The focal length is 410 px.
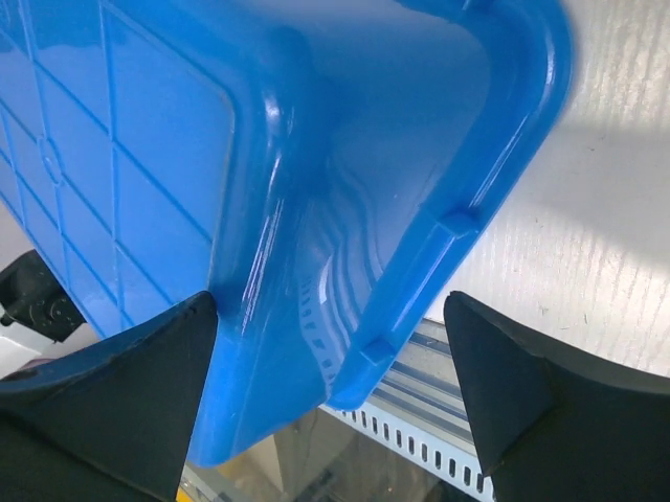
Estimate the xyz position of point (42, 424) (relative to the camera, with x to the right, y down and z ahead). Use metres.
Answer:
(-0.044, 0.026, 0.061)

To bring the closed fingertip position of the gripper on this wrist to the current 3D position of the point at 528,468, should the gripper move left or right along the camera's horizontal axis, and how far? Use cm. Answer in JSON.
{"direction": "right", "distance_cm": 4.4}

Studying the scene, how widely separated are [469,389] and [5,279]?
439 millimetres

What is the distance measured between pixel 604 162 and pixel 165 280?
0.18 metres

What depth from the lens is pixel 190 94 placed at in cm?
11.5

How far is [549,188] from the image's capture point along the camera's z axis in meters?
0.18

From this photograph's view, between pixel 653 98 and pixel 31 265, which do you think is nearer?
pixel 653 98

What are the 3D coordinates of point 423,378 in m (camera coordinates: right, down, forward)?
(0.056, 0.080, 0.263)

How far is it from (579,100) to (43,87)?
0.23m

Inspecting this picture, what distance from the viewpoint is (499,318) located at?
0.11 m

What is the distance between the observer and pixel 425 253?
0.664 feet

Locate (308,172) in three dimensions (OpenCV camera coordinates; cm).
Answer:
(-0.8, -2.4, 12.1)

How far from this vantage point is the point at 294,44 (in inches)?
4.14

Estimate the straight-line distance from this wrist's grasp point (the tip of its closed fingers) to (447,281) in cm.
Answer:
9.8

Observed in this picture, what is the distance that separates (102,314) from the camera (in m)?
0.25

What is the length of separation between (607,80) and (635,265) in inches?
2.92

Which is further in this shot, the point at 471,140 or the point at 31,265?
the point at 31,265

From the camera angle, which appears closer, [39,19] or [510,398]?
[510,398]

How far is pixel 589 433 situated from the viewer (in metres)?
0.07

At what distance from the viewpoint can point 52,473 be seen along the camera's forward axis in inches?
2.59

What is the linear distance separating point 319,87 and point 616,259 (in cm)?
14.4

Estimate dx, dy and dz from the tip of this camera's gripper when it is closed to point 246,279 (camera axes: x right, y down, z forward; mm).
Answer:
(-28, -9, -15)

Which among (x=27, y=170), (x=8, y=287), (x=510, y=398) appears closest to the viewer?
(x=510, y=398)

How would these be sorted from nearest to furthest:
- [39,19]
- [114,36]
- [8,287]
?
[114,36] → [39,19] → [8,287]

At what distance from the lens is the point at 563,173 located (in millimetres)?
171

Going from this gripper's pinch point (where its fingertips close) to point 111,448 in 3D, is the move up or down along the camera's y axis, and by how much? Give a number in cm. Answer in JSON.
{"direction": "down", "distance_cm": 2.1}

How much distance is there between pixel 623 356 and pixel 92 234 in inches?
10.27
